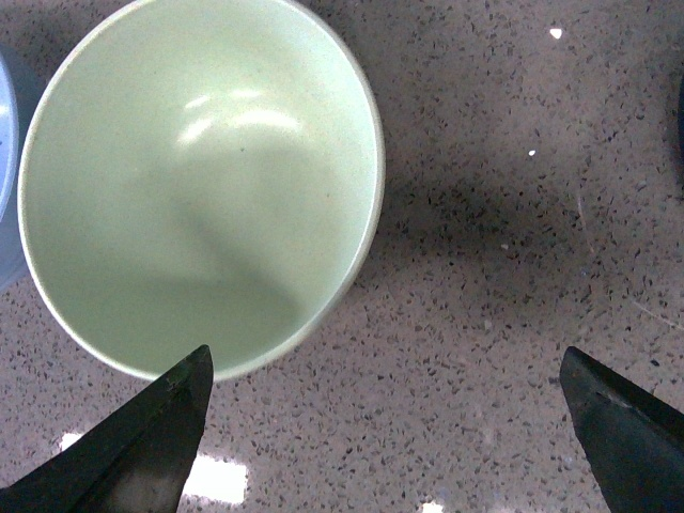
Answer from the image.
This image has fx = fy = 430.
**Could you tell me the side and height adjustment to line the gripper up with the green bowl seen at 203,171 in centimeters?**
7.3 cm to the left / 0.7 cm up.

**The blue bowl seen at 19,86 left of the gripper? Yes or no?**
Yes.

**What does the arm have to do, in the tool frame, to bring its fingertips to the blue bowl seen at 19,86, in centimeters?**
13.3 cm to the left / 4.7 cm up / 9.9 cm forward.

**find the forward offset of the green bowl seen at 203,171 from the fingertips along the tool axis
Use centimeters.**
~11.6 cm.

